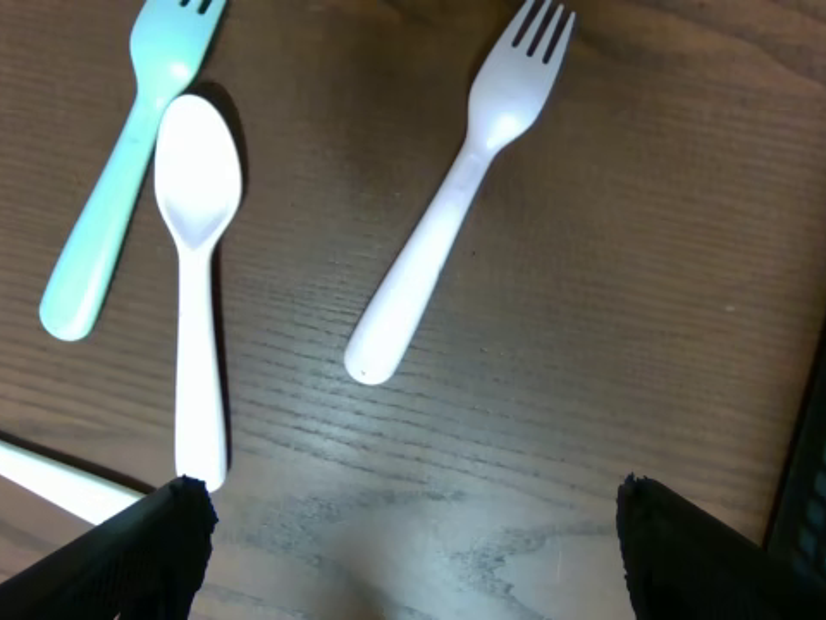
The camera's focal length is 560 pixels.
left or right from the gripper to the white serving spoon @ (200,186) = left
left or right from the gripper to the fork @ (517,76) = right
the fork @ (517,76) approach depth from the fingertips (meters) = 0.140
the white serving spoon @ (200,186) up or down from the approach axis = up
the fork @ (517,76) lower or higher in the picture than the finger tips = higher
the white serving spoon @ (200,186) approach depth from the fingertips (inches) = 5.3
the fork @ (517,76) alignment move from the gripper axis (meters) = 0.038 to the right, then 0.060 up
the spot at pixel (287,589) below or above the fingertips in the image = below
